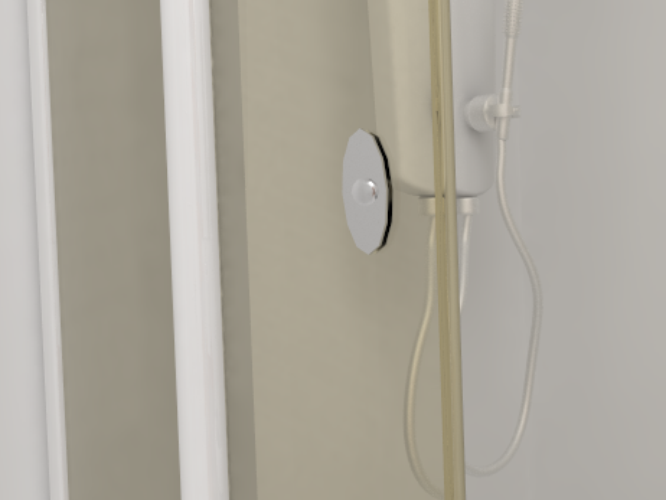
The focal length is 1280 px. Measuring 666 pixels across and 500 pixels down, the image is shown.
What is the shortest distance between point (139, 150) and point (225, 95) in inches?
5.2

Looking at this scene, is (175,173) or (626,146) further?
(626,146)

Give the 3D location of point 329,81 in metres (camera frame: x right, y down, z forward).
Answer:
(0.00, -0.15, 1.14)

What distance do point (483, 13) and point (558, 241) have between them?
45 cm

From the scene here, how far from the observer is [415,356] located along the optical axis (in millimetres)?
1121

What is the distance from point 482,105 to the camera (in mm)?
1645

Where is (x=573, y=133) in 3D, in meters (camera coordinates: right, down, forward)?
(0.37, -0.18, 1.97)

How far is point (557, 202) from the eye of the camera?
2.00 metres

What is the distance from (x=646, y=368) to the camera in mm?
1888

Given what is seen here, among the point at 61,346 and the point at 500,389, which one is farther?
the point at 500,389

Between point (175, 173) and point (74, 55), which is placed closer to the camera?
point (175, 173)

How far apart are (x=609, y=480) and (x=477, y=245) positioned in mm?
418

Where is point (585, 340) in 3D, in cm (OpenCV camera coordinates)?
(39, 14, 197)

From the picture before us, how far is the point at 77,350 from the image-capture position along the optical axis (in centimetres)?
141

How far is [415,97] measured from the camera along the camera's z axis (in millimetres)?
1112

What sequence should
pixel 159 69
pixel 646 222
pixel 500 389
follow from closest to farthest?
pixel 159 69, pixel 646 222, pixel 500 389

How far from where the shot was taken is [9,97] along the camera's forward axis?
1.48 metres

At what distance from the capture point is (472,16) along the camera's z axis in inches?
66.3

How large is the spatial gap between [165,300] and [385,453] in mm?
279

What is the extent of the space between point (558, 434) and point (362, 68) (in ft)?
3.45

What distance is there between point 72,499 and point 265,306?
0.41 meters

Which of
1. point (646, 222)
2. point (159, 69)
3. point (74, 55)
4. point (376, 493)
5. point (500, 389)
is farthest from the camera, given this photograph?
point (500, 389)

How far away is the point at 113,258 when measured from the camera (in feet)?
4.36
